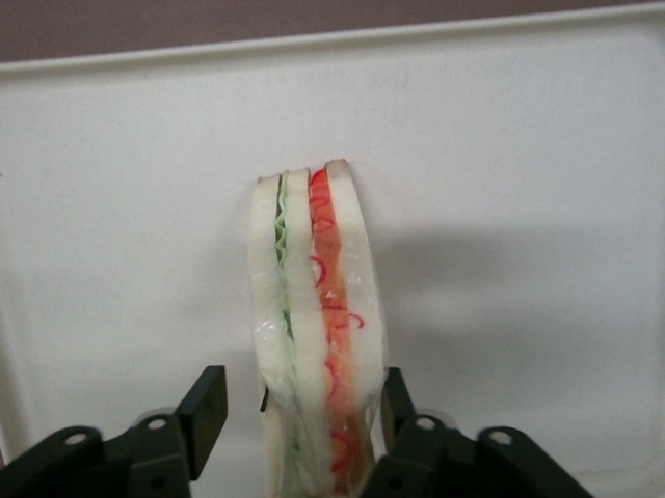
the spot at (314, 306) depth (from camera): 14.1 cm.
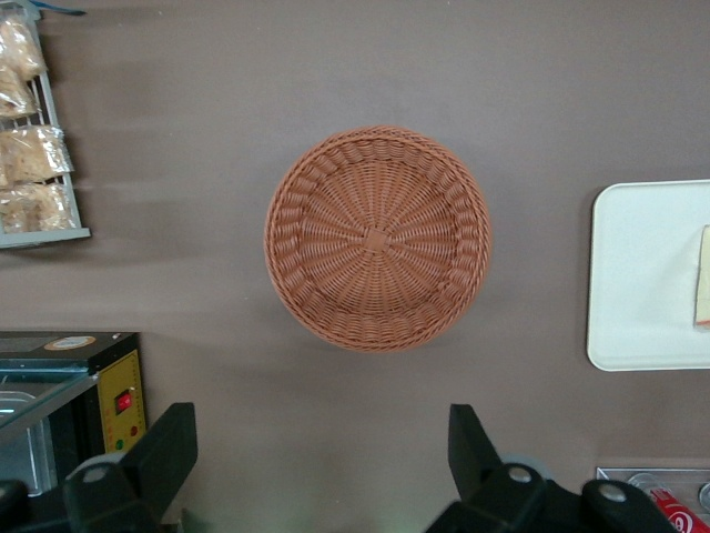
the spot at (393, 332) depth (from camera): 59.1 cm.
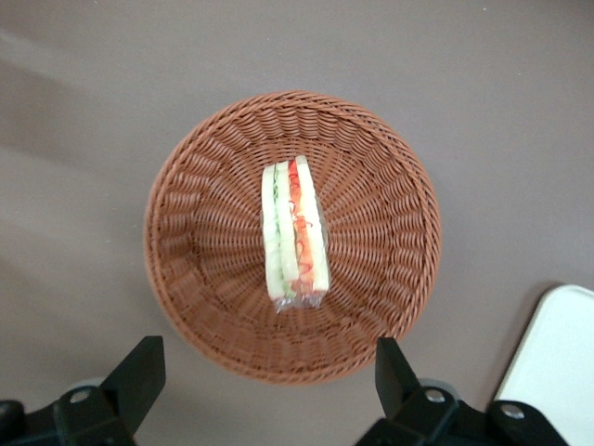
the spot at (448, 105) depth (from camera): 39.2 cm.
